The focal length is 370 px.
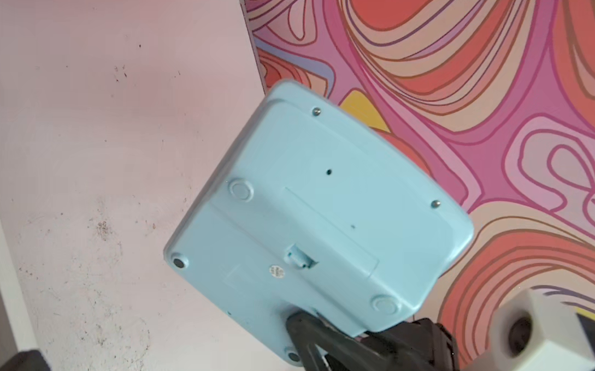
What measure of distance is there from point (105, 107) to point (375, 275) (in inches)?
14.85

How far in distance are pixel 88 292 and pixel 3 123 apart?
0.190m

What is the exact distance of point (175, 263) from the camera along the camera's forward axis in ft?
0.765

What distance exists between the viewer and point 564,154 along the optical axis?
569 millimetres

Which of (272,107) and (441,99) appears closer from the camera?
(272,107)

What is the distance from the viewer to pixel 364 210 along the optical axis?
19.4cm

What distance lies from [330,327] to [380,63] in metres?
0.528

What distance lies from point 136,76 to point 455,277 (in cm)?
57.6

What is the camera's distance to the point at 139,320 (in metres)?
0.410

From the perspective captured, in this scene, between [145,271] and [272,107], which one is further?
[145,271]

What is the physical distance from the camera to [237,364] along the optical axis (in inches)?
20.81

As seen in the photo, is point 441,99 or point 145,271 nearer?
point 145,271

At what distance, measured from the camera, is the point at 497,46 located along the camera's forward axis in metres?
0.579

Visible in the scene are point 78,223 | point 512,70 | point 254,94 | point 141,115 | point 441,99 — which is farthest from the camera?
point 254,94

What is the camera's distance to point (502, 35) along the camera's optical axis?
1.884 feet

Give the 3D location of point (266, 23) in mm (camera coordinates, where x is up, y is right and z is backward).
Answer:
(319, -69, -761)

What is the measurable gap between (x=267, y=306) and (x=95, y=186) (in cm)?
27.5

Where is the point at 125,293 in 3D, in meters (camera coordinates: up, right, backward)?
(-0.119, -0.201, -0.400)

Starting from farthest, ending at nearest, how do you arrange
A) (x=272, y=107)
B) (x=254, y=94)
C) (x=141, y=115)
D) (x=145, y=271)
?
(x=254, y=94) > (x=141, y=115) > (x=145, y=271) > (x=272, y=107)

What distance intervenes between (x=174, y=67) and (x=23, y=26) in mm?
213

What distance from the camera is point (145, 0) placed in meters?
0.499

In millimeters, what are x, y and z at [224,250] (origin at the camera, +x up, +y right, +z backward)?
(-36, -45, -217)

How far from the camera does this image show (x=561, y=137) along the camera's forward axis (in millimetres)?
567
